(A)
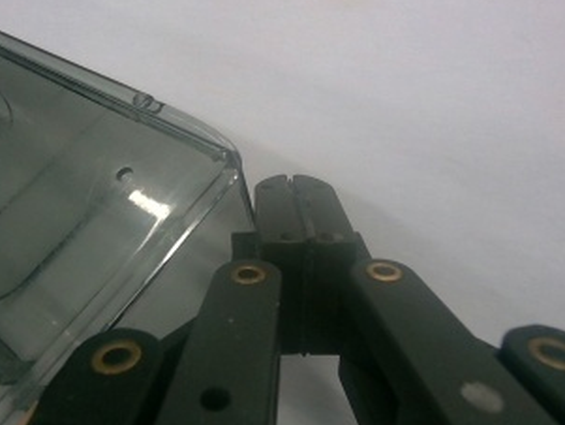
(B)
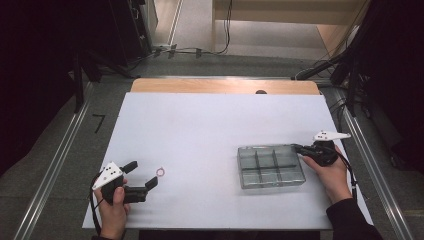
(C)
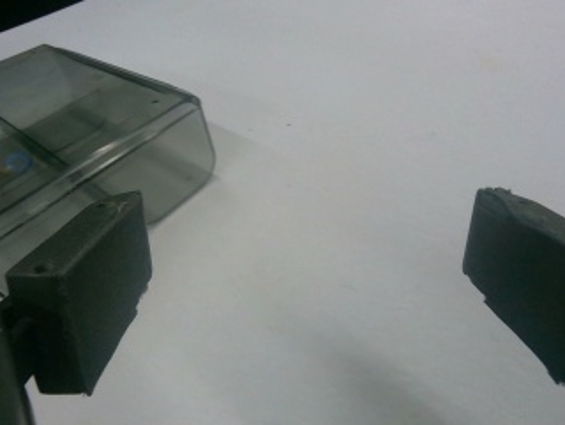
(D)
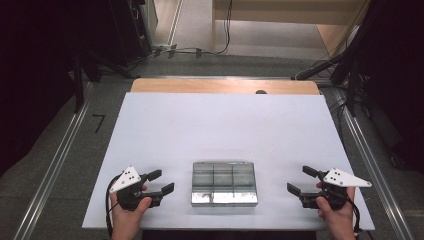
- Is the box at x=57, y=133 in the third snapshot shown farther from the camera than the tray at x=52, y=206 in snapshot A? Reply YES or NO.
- YES
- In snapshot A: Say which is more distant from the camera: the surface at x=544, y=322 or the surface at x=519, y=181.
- the surface at x=519, y=181
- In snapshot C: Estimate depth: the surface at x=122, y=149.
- about 171 millimetres
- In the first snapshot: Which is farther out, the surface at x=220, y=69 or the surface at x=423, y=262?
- the surface at x=220, y=69
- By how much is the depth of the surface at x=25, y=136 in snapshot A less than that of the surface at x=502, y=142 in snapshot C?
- 33 millimetres
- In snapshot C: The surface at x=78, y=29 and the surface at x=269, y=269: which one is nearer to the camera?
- the surface at x=269, y=269
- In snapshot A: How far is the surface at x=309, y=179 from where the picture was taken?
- about 114 millimetres
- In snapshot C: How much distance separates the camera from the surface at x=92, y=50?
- about 397 millimetres
